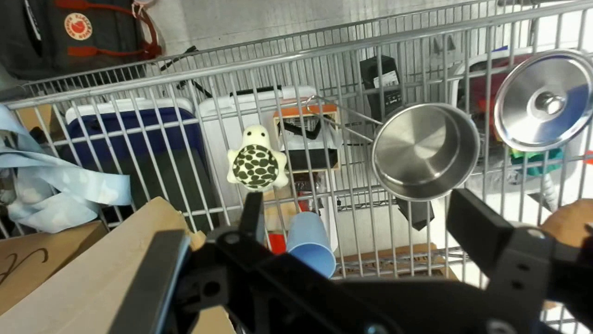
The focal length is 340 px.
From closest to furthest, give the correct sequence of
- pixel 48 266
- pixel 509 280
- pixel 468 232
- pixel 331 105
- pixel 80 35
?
pixel 509 280 < pixel 468 232 < pixel 48 266 < pixel 331 105 < pixel 80 35

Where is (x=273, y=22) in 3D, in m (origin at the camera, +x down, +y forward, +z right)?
(-0.412, 0.967, -0.065)

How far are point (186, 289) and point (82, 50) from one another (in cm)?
102.4

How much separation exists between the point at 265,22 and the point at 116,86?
0.730 meters

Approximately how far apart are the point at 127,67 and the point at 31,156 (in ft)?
2.227

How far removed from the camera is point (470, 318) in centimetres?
8.7

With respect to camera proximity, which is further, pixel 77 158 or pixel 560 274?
pixel 77 158

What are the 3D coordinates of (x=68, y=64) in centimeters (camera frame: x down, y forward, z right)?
(-27.5, 90.2, -60.4)

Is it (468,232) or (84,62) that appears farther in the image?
(84,62)

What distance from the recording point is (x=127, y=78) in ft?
3.179

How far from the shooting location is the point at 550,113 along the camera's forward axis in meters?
0.325

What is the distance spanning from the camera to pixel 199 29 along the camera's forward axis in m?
0.979

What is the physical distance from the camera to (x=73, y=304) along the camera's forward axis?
0.264m

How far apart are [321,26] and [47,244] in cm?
84.2

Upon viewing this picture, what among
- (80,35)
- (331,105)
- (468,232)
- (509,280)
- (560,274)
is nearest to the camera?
(509,280)

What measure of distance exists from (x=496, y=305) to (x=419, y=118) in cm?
25.1

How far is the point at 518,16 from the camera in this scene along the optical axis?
0.987ft

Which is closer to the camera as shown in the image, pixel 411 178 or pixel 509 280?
pixel 509 280

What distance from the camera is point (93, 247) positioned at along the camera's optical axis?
0.938 ft

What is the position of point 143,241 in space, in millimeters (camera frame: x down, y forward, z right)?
(71, 329, -148)

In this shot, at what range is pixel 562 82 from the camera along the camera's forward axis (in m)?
0.318

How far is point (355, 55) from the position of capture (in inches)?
35.56

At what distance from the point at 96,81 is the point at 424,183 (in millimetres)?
891
